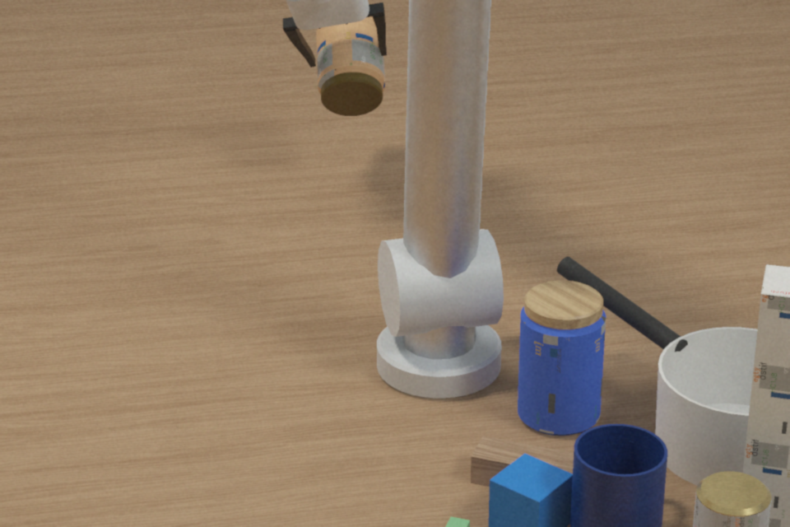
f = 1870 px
which farther the jar at (350, 67) or the pot at (696, 375) = jar
distance from the pot at (696, 375) to the cube at (530, 495) (feet) = 1
distance camera to the cube at (530, 495) (feet) = 6
pixel (386, 270) camera distance (feet) = 7
distance camera to pixel (764, 263) (feet) = 7
